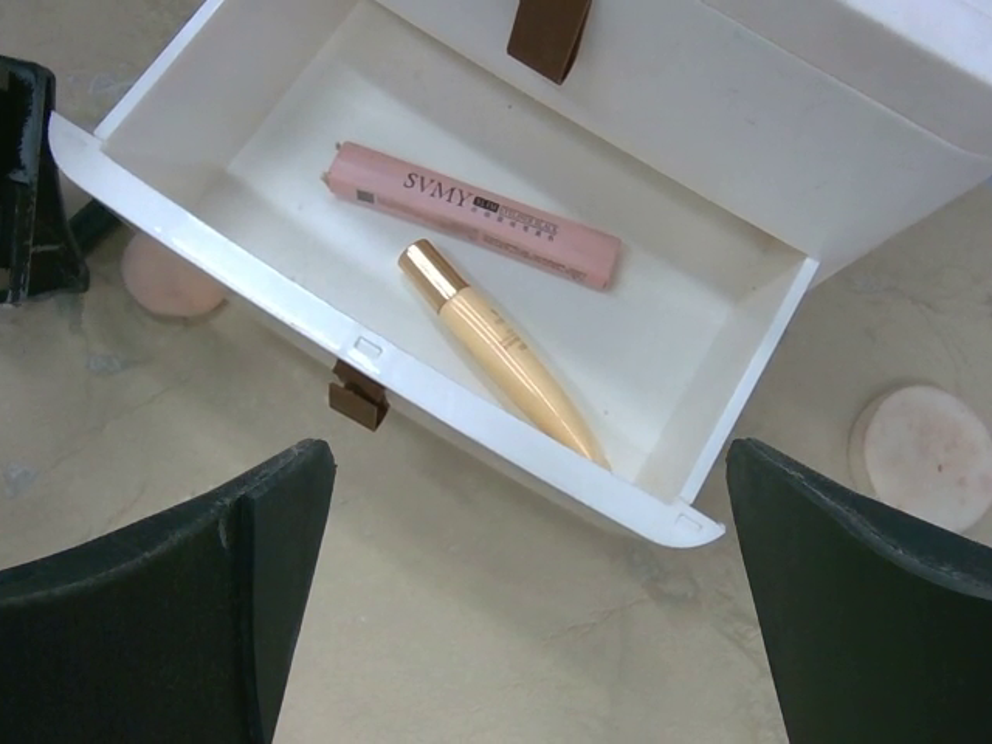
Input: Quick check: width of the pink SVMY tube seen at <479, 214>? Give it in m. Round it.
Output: I'd estimate 0.02 metres.
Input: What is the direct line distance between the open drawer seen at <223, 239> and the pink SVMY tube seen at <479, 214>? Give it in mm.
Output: 105 millimetres
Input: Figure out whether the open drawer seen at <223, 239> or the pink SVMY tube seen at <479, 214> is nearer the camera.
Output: The closer one is the open drawer.
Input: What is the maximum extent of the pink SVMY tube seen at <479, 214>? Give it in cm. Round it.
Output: Around 13 centimetres, longest side.
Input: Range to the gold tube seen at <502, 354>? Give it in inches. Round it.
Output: Somewhere near 11 inches.
